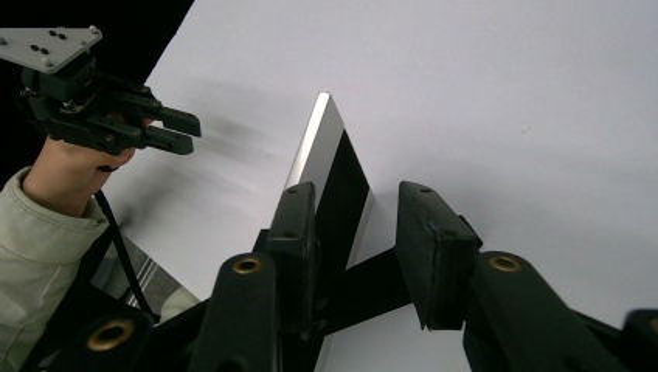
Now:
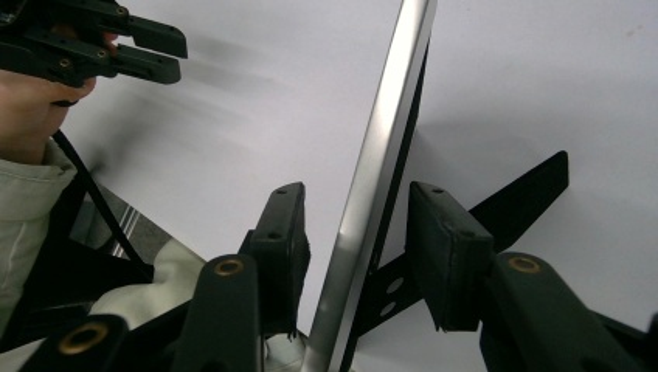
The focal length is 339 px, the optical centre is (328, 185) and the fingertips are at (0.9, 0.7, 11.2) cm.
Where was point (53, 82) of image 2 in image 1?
[100, 152]
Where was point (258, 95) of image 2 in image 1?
[259, 167]
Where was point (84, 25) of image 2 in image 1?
[130, 113]
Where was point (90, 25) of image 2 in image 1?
[134, 113]
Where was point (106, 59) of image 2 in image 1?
[139, 136]
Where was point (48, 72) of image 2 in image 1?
[97, 144]
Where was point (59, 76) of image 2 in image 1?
[104, 147]
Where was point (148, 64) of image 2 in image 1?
[168, 139]
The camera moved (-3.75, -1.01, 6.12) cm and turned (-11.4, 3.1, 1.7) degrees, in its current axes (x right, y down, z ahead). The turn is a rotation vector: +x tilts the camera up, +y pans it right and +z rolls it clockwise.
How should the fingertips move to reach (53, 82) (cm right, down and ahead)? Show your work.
In image 1: (100, 152)
Lens distortion: small
Corrected for the turn = (100, 152) rotated by (11.4, -3.1, -1.7) degrees = (60, 87)
Parallax in x = 60 - 53 = 7 px, too small to triangulate
Depth by eye ~ 24.8 cm
Right of the camera ~ -20.4 cm
Down from the camera ~ -7.6 cm
Offset = (right, down, depth) - fingertips = (-20.4, -7.6, 24.8) - (0.9, 0.7, 11.2) = (-21.3, -8.3, 13.6) cm
If I closed now, would that point be between the fingertips? no
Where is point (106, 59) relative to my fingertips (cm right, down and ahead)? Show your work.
In image 1: (139, 136)
Lens distortion: small
Corrected for the turn = (139, 136) rotated by (11.4, -3.1, -1.7) degrees = (101, 68)
Parallax in y = 68 - 59 = 9 px, too small to triangulate
Depth by eye ~ 22.8 cm
Right of the camera ~ -15.1 cm
Down from the camera ~ -8.6 cm
Offset = (right, down, depth) - fingertips = (-15.1, -8.6, 22.8) - (0.9, 0.7, 11.2) = (-16.0, -9.3, 11.6) cm
If I closed now, would that point be between the fingertips? no
